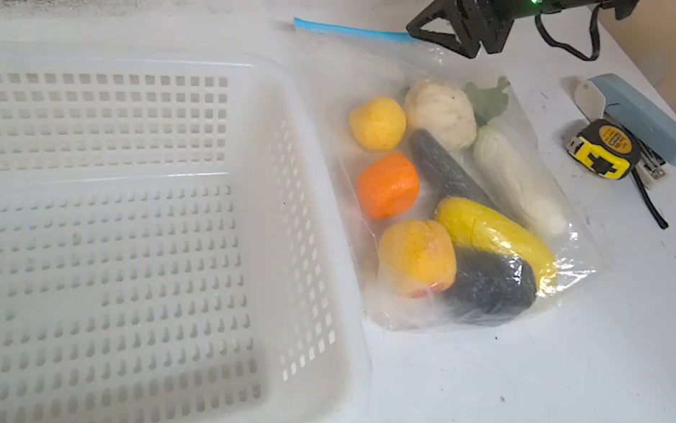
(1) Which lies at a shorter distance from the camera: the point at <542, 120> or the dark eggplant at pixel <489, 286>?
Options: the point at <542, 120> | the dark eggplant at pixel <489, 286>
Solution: the dark eggplant at pixel <489, 286>
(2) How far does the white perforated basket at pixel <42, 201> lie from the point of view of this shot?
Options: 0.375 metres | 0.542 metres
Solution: 0.375 metres
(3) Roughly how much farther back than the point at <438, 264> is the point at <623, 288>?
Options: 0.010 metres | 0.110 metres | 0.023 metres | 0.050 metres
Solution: 0.110 metres
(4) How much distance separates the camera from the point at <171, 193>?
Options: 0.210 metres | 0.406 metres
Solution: 0.406 metres
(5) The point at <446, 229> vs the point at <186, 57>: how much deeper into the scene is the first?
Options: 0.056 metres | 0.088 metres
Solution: 0.088 metres
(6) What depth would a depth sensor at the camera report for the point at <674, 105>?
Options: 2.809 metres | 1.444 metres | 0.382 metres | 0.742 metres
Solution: 0.742 metres
